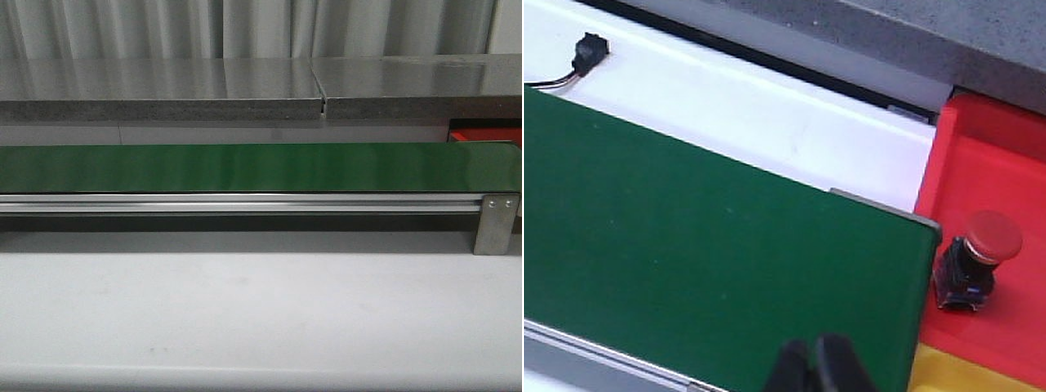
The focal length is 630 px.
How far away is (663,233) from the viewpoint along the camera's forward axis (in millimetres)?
379

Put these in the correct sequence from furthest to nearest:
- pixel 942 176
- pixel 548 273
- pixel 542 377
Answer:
pixel 942 176 → pixel 542 377 → pixel 548 273

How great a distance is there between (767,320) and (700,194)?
9.5cm

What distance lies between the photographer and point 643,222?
0.381 meters

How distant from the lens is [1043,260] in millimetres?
495

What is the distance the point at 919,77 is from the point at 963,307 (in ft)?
0.657

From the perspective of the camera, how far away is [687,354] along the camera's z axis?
33.5 centimetres

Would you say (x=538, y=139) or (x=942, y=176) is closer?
(x=538, y=139)

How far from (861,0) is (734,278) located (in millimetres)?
267

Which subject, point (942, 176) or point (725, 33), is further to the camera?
point (725, 33)

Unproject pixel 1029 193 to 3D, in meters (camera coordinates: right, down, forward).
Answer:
(0.210, -0.002, 0.539)

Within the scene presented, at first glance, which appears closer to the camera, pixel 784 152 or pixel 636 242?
pixel 636 242

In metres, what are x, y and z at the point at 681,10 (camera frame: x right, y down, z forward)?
(-0.091, -0.164, 0.577)

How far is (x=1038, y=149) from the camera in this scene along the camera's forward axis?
55.2cm

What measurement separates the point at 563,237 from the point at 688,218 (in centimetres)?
7.1

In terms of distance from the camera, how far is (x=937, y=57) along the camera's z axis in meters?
0.514

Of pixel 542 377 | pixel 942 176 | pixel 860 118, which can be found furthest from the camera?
pixel 860 118

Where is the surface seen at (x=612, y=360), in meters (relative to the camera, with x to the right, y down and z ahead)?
(-0.090, 0.086, 0.336)

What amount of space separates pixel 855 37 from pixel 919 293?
24.0 cm

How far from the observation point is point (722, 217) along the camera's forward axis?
39.3cm

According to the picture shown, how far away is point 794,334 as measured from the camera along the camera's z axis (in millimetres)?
351

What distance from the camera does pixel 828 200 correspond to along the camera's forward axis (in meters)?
0.413

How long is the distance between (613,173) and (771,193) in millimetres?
98
